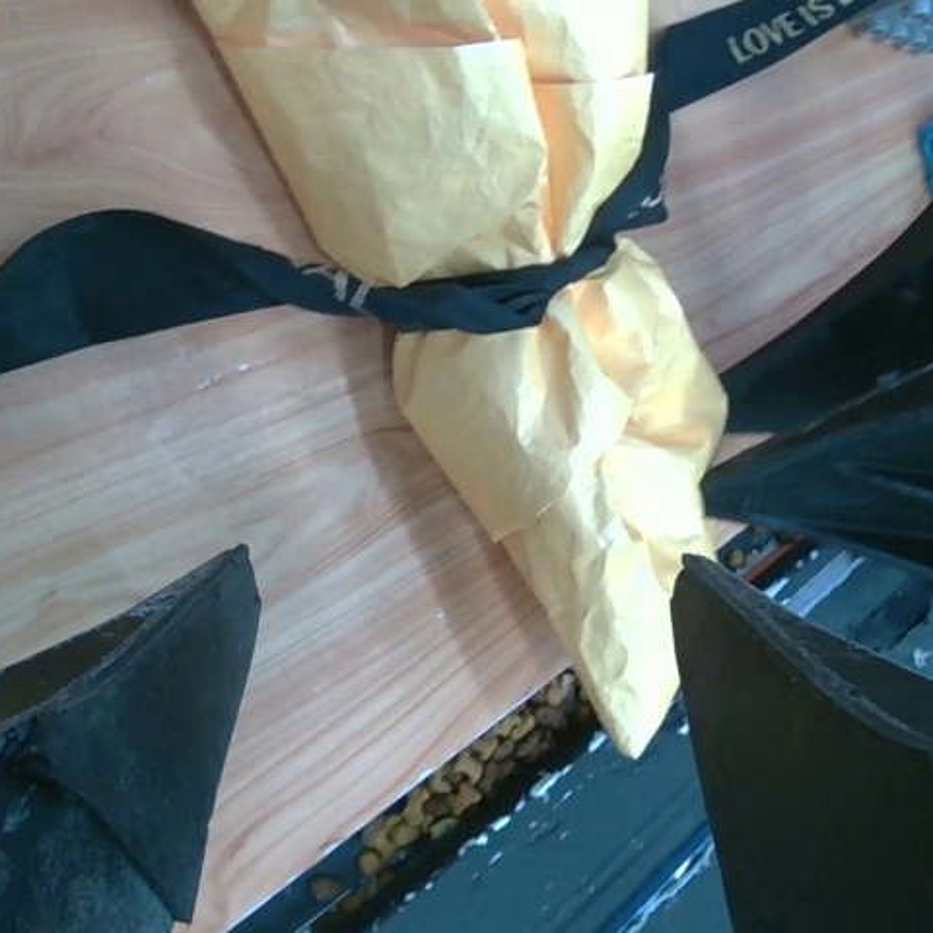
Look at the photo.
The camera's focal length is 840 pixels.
the black strap at (x=121, y=273) lateral side: Left.
the paper at (x=448, y=111) distance from fingertips: 0.089 metres.
TCP to the black strap at (x=121, y=273) along tool axis: 0.059 metres.
